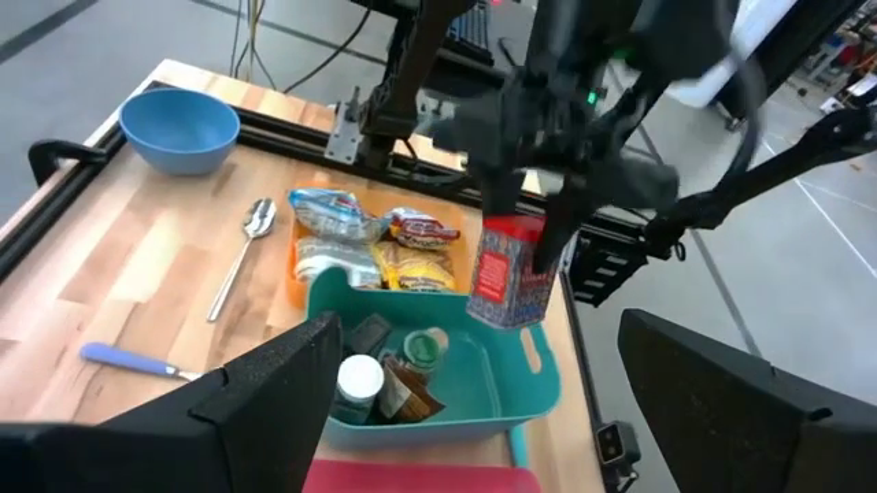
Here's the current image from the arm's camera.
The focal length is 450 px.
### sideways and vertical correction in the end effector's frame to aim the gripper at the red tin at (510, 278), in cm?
The gripper should go 4.1cm right and 8.0cm down.

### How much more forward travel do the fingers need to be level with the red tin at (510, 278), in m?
That'd be 0.214m.

